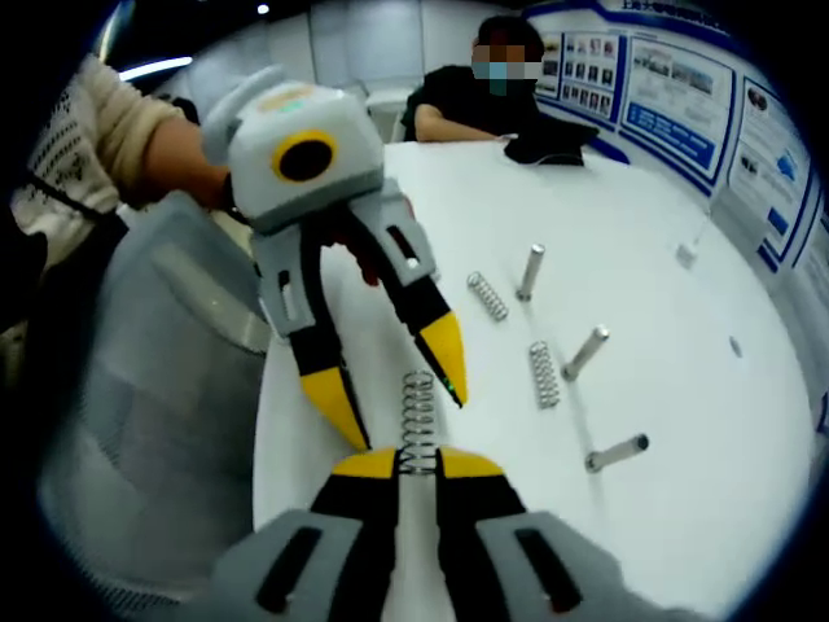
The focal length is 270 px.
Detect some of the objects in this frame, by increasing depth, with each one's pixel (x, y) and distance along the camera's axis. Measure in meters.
- metal rod: [595, 461]; 0.141 m
- metal rod: [599, 336]; 0.148 m
- metal rod: [533, 266]; 0.211 m
- black cloth: [548, 140]; 0.452 m
- black cloth: [464, 99]; 0.554 m

